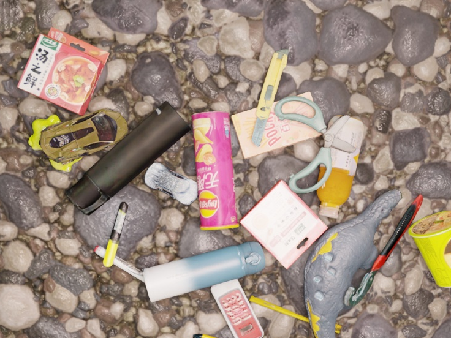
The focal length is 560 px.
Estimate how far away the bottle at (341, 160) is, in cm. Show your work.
Edge pixels: (350, 116), (324, 216)
Real size parallel to the image plane ≈ 19.5 cm
Size in the image = √((350 − 324)² + (216 − 116)²) = 103 px
Depth = focal length × real size / size in the image = 560 × 19.5 / 103 = 106.0 cm
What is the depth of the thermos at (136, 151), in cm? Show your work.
Edge pixels: (74, 205), (179, 113)
Real size parallel to the image plane ≈ 24.9 cm
Size in the image = √((179 − 74)² + (205 − 113)²) = 140 px
Depth = focal length × real size / size in the image = 560 × 24.9 / 140 = 99.6 cm
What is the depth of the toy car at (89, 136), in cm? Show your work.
Edge pixels: (41, 149), (126, 122)
Real size parallel to the image plane ≈ 15.9 cm
Size in the image = √((126 − 41)² + (149 − 122)²) = 89 px
Depth = focal length × real size / size in the image = 560 × 15.9 / 89 = 100.0 cm
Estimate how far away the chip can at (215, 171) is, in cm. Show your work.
Edge pixels: (209, 112), (219, 229)
Real size parallel to the image plane ≈ 21.5 cm
Size in the image = √((219 − 209)² + (229 − 112)²) = 117 px
Depth = focal length × real size / size in the image = 560 × 21.5 / 117 = 102.9 cm
